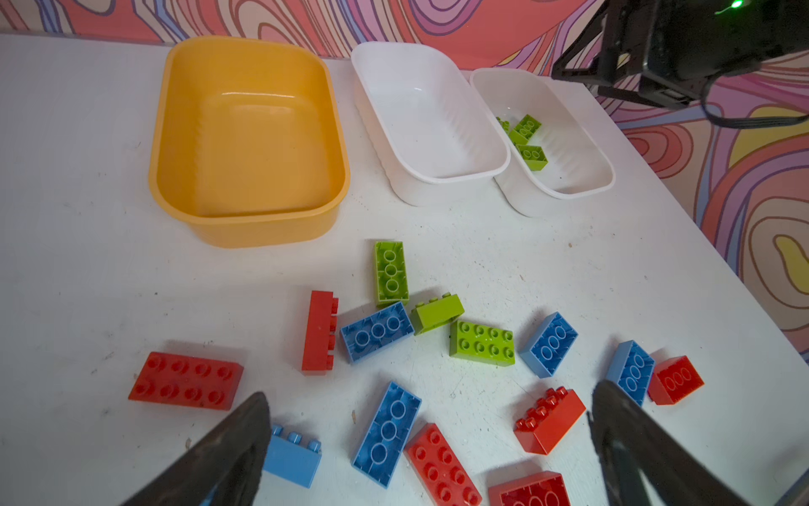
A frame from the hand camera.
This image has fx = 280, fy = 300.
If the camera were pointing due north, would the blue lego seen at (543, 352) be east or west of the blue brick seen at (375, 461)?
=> east
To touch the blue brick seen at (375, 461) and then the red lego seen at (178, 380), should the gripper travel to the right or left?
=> left
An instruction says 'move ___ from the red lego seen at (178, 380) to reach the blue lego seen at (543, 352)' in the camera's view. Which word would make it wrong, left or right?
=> left
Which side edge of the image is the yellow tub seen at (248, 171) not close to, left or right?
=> right
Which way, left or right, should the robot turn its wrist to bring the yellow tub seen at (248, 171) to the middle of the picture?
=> left
